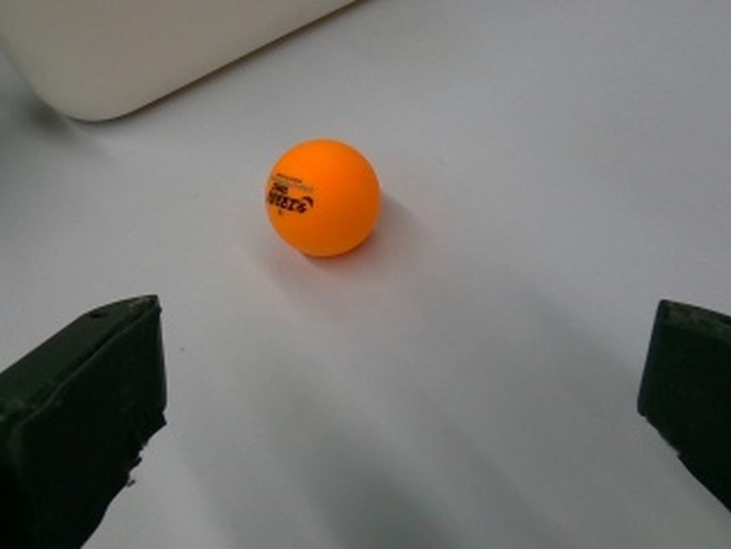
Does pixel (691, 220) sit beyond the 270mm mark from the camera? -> No
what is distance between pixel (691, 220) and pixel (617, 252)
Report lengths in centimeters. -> ~3.1cm
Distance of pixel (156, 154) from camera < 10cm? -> No
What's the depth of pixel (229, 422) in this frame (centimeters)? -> ~15.0cm
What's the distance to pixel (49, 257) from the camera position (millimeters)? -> ~197mm
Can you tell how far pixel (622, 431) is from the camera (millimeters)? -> ~139mm
